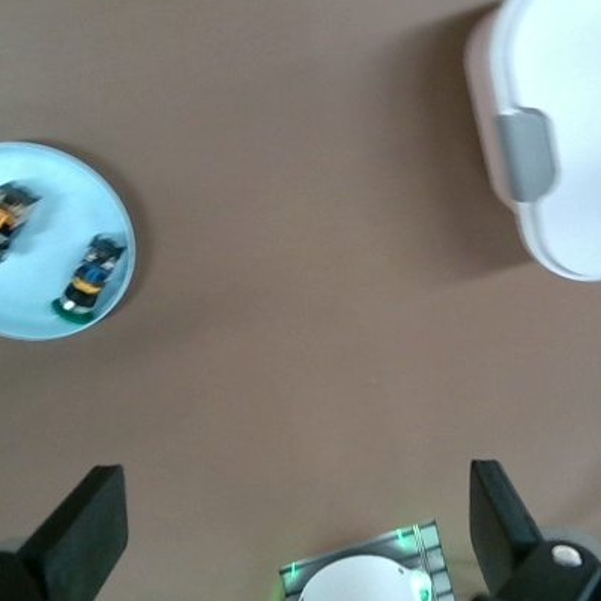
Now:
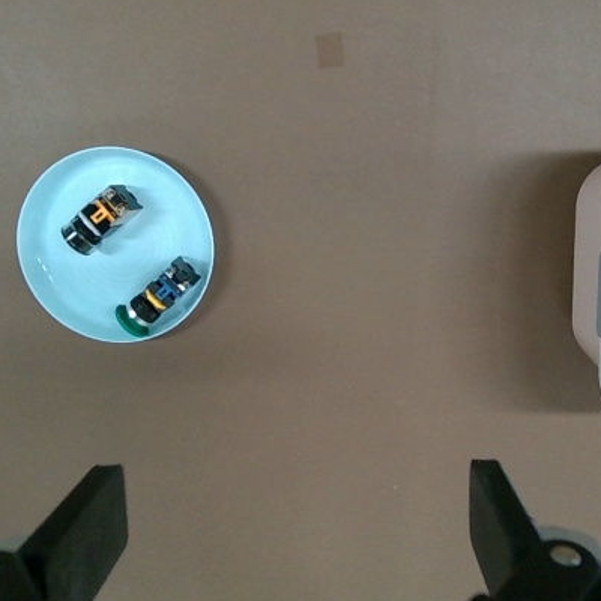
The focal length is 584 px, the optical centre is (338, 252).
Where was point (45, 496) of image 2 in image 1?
[53, 491]
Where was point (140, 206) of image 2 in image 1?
[37, 198]
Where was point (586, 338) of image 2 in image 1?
[505, 198]
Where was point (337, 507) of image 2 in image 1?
[326, 414]
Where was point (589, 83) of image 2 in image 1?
out of view
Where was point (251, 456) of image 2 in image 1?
[232, 395]
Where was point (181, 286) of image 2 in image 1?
[107, 263]
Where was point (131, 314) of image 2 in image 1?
[68, 305]
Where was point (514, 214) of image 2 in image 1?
[411, 95]
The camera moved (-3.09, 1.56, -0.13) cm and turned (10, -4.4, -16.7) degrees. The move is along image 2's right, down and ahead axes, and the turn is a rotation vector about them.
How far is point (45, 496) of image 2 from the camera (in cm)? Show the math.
Match in image 1: (53, 491)
Lens distortion: small
Corrected for the turn = (53, 491) rotated by (-10, 4.4, 16.7) degrees = (14, 513)
Parallax in x = 14 - 45 = -31 px
Pixels from centre = 14 - 338 = -324 px
Depth = (focal length · move right - pixels from centre · move ahead) / parallax = (584 · (-3.09) - (-324) · (-0.13)) / (-31) = (-1804.56 - 42.12) / (-31) = -1846.68 / (-31) = 59.6 cm
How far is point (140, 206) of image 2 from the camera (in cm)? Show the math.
Match in image 1: (37, 198)
Lens distortion: small
Corrected for the turn = (37, 198) rotated by (-10, 4.4, 16.7) degrees = (107, 225)
Parallax in x = 107 - 140 = -33 px
Pixels from centre = 107 - 338 = -231 px
Depth = (focal length · move right - pixels from centre · move ahead) / parallax = (584 · (-3.09) - (-231) · (-0.13)) / (-33) = (-1804.56 - 30.03) / (-33) = -1834.59 / (-33) = 55.6 cm
